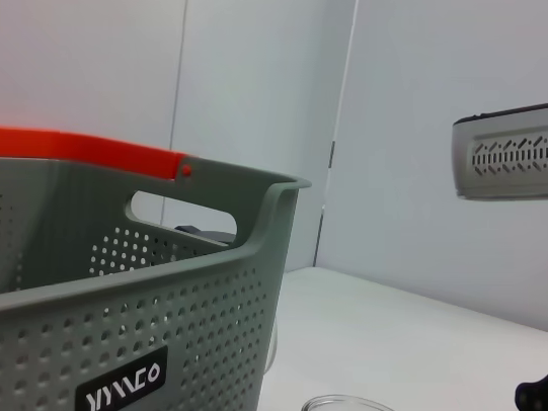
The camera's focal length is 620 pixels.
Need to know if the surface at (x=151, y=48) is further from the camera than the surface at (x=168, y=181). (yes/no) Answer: Yes
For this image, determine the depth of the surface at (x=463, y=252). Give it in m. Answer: 0.901 metres, roughly.
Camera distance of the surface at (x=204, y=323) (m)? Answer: That's 0.332 metres.
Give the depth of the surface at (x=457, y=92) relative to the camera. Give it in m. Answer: I'd estimate 0.894 metres.
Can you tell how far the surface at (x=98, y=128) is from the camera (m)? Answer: Roughly 0.571 metres from the viewpoint.
